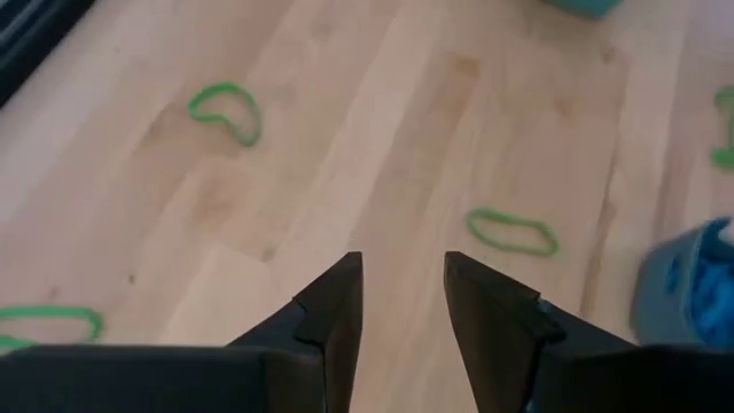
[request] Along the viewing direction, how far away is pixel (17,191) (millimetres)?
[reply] 278 millimetres
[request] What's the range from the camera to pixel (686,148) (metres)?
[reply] 0.341 metres
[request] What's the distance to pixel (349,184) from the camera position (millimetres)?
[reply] 302 millimetres
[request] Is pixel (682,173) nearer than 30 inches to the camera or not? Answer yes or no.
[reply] yes
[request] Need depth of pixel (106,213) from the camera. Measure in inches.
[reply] 11.0 inches
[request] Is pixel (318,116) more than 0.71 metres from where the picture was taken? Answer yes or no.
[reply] no
